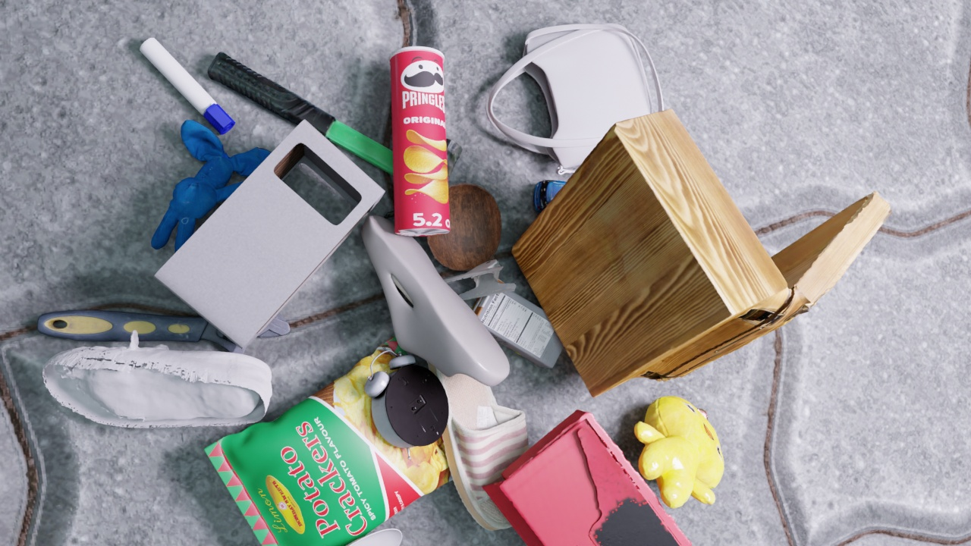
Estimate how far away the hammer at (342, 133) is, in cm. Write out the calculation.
Opposite edges: (206, 70), (452, 166)
Actual span across the view ≈ 33.3 cm
Span in the image = √((452 − 206)² + (166 − 70)²) = 264 px
Focal length ≈ 700 px
Distance = focal length × actual span / span in the image = 700 × 33.3 / 264 = 88.3 cm
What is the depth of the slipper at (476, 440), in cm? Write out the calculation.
Opposite edges: (475, 379), (492, 530)
Actual span across the view ≈ 19.3 cm
Span in the image = √((492 − 475)² + (530 − 379)²) = 152 px
Distance = focal length × actual span / span in the image = 700 × 19.3 / 152 = 88.9 cm
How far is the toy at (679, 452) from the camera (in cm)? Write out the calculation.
Opposite edges: (676, 396), (676, 508)
Actual span across the view ≈ 14.7 cm
Span in the image = 508 − 396 = 112 px
Distance = focal length × actual span / span in the image = 700 × 14.7 / 112 = 91.9 cm
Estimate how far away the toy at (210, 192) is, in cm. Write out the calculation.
Opposite edges: (203, 125), (154, 248)
Actual span across the view ≈ 15.6 cm
Span in the image = √((203 − 154)² + (248 − 125)²) = 132 px
Distance = focal length × actual span / span in the image = 700 × 15.6 / 132 = 82.7 cm
